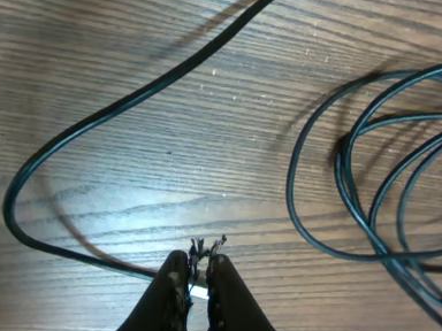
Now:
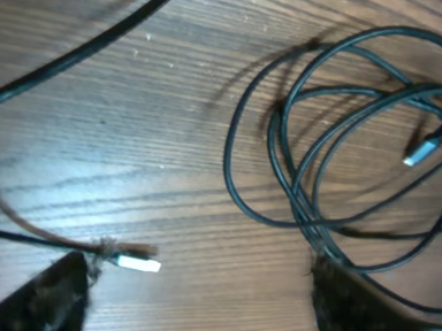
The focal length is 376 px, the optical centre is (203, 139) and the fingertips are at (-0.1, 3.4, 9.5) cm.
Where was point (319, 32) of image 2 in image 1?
[382, 61]
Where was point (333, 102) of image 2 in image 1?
[396, 130]
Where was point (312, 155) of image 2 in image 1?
[388, 185]
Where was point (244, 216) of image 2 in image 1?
[307, 245]
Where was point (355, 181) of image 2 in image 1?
[420, 210]
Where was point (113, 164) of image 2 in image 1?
[177, 193]
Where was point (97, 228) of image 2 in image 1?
[161, 254]
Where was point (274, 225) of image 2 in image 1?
[338, 256]
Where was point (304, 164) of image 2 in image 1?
[380, 195]
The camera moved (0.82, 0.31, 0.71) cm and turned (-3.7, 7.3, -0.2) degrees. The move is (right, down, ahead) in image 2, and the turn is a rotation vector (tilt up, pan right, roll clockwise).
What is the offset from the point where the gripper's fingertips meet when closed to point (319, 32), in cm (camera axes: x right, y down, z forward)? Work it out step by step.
Match in image 1: (382, 61)
Lens distortion: small
Without the rotation = (382, 61) rotated by (3.7, -7.3, 0.2) degrees = (329, 40)
Shift in x = 329 - 319 = 10 px
Pixels from centre = 329 - 203 = 126 px
Depth = (focal length * move right - pixels from centre * move ahead) / shift = (376 * 0.82 - 126 * 0.71) / 10 = (308.32 - 89.46) / 10 = 218.86 / 10 = 21.9 cm
Right of the camera = (x - centre x) * depth / focal length = (319 - 203) * 21.9 / 376 = 6.8 cm
Down from the camera = (y - centre y) * depth / focal length = (32 - 139) * 21.9 / 376 = -6.2 cm
From the fingertips = (right, down, depth) - fingertips = (6.8, -6.2, 21.9) - (-0.1, 3.4, 9.5) = (6.9, -9.6, 12.4) cm
Between the fingers? no
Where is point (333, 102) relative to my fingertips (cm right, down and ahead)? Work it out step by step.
Match in image 1: (396, 130)
Lens distortion: small
Without the rotation = (396, 130) rotated by (3.7, -7.3, 0.2) degrees = (339, 107)
Shift in x = 339 - 333 = 6 px, too small to triangulate
Depth ~ 24.2 cm
Right of the camera = (x - centre x) * depth / focal length = (333 - 203) * 24.2 / 376 = 8.4 cm
Down from the camera = (y - centre y) * depth / focal length = (102 - 139) * 24.2 / 376 = -2.4 cm
From the fingertips = (right, down, depth) - fingertips = (8.4, -2.4, 24.2) - (-0.1, 3.4, 9.5) = (8.5, -5.8, 14.7) cm
Between the fingers? no
